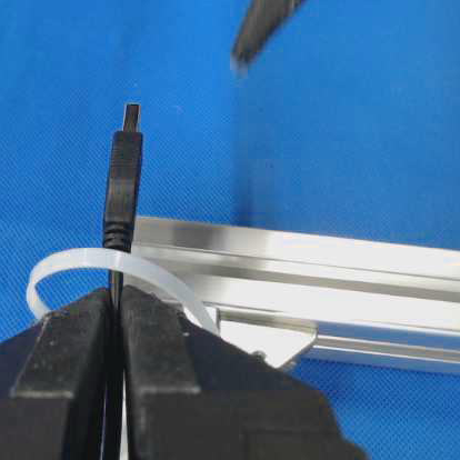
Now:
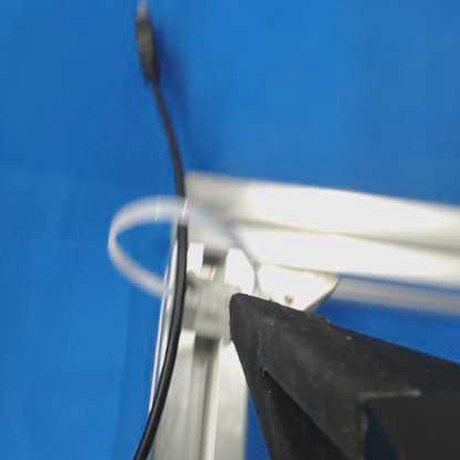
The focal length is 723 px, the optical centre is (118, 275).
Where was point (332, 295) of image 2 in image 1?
[311, 349]
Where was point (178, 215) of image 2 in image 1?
[110, 260]
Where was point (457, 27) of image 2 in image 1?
[440, 43]
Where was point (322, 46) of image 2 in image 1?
[292, 66]
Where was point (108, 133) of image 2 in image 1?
[50, 168]
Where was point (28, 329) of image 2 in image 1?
out of view
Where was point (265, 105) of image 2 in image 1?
[228, 132]
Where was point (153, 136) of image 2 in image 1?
[102, 169]
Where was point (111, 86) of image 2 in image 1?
[54, 115]
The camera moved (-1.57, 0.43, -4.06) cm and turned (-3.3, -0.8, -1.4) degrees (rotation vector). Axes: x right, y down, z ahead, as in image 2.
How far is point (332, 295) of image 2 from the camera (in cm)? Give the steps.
Match in image 1: (311, 349)
Lens distortion: small
Without the rotation = (311, 349) rotated by (3.3, 0.8, 1.4) degrees = (320, 312)
Parallax in y = 312 - 295 = 17 px
Pixels from centre = 312 - 275 = 37 px
Depth = (focal length * move down - pixels from centre * move ahead) / parallax = (723 * 0.43 - 37 * (-4.06)) / 17 = (310.89 - (-150.22)) / 17 = 461.11 / 17 = 27.1 cm
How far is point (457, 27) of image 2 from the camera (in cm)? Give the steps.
Match in image 1: (440, 43)
Lens distortion: small
Without the rotation = (440, 43) rotated by (3.3, 0.8, 1.4) degrees = (465, 3)
Parallax in y = 3 - 27 = -24 px
Pixels from centre = 3 - 275 = -272 px
Depth = (focal length * move down - pixels from centre * move ahead) / parallax = (723 * 0.43 - (-272) * (-4.06)) / (-24) = (310.89 - 1104.32) / (-24) = -793.43 / (-24) = 33.1 cm
